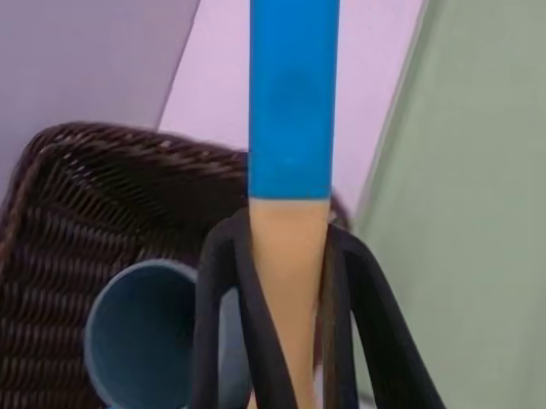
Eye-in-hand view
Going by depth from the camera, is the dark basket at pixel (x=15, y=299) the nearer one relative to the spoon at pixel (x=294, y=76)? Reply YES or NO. NO
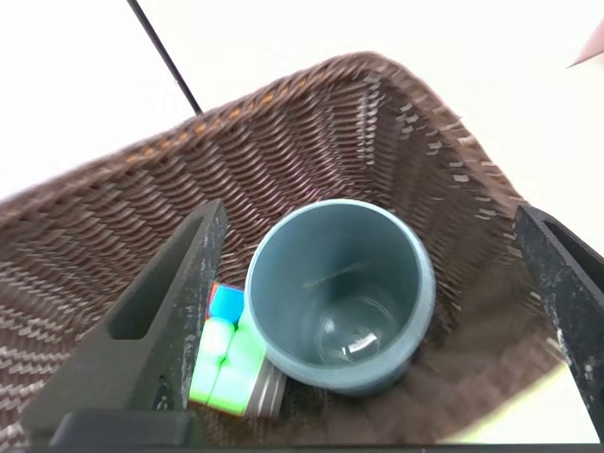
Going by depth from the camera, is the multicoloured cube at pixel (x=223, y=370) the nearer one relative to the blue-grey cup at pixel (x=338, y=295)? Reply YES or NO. YES
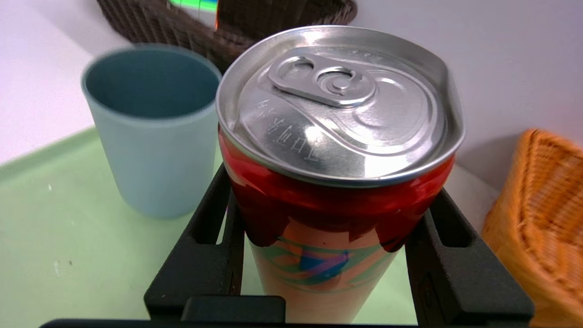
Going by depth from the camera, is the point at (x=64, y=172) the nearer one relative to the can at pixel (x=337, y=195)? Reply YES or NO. NO
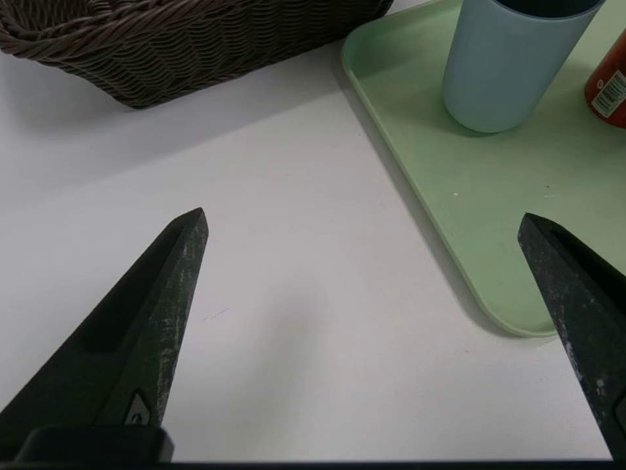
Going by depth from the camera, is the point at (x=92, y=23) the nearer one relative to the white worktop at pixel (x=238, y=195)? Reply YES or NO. YES
